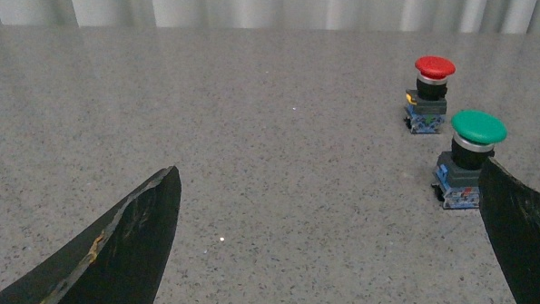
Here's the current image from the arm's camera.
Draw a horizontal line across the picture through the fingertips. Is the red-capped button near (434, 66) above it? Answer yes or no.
Yes.
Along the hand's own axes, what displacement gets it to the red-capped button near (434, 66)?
Right 5.2 in, then down 3.2 in, then forward 9.5 in.
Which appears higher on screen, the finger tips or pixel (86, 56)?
Pixel (86, 56).
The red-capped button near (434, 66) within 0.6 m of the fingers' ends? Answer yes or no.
Yes.
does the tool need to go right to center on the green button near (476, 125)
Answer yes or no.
Yes.
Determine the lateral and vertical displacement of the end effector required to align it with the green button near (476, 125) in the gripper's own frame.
Right 5.0 in, then down 3.2 in.
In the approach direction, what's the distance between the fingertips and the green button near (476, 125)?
5.5 in.
